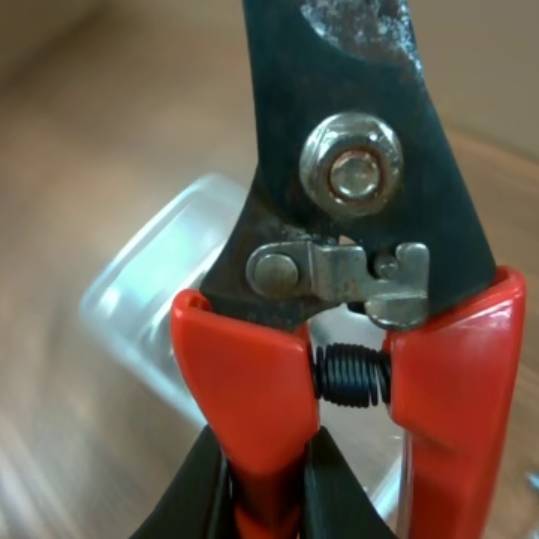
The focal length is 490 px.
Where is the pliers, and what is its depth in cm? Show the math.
Location: (357, 234)
Edge pixels: (217, 260), (523, 310)
Span in the image = √((523 − 217)² + (310 − 260)²) = 310 px
True span ≈ 4.6 cm
Depth = focal length × true span ÷ span in the image = 490 × 4.6 ÷ 310 = 7.3 cm
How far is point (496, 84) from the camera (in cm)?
53.3
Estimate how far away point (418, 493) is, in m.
0.08
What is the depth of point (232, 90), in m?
0.69
